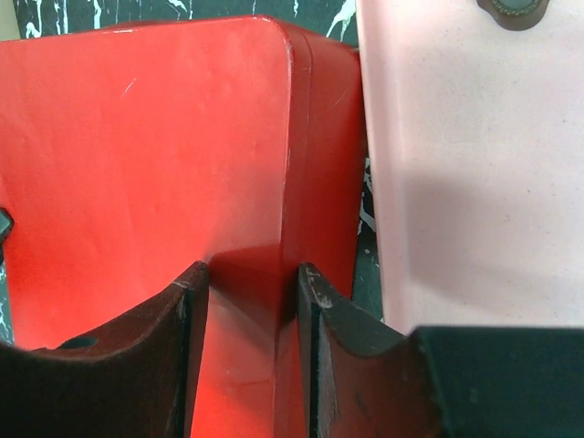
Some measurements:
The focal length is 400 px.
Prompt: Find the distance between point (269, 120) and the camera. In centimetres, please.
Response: 11.8

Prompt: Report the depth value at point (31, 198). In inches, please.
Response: 8.0

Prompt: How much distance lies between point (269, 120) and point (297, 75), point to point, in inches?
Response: 0.6

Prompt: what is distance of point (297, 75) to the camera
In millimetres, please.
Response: 114

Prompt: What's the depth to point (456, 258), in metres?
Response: 0.162

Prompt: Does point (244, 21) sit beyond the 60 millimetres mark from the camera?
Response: Yes.

